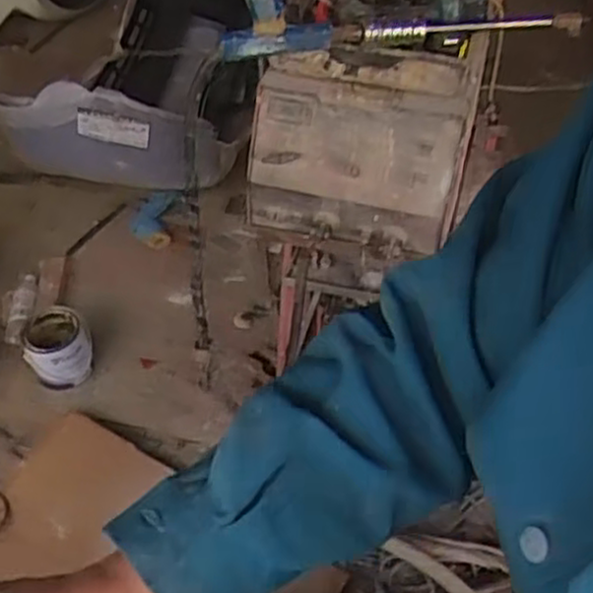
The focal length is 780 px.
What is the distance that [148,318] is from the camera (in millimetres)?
2097

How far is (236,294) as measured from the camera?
6.861ft

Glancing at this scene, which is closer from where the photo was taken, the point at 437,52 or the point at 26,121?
the point at 437,52

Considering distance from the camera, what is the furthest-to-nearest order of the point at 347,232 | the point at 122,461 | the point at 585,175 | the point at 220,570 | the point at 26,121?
the point at 26,121
the point at 122,461
the point at 347,232
the point at 220,570
the point at 585,175

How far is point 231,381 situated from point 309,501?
1493mm

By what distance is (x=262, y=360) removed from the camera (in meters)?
1.947

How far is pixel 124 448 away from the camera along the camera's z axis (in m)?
1.710

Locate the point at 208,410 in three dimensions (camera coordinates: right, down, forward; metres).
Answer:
(-0.212, 0.272, 1.873)

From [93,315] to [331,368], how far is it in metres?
1.700

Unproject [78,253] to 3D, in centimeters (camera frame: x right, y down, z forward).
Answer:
(-65.1, -12.8, 229.2)

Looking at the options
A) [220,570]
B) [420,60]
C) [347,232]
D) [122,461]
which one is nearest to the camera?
[220,570]

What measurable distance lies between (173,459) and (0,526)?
1.273ft

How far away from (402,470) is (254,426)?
86 mm

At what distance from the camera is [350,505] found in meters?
0.434

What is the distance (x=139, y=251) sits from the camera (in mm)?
2218

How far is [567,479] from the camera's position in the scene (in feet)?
1.083

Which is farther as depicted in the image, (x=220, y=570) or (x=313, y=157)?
(x=313, y=157)

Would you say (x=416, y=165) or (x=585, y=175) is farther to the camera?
(x=416, y=165)

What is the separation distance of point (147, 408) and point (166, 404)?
0.156 feet

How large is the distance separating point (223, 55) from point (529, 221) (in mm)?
913

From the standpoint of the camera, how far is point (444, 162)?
1260 mm

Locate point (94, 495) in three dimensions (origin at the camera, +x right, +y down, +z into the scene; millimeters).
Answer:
(-434, 427, 1670)

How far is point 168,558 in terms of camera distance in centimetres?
39.8
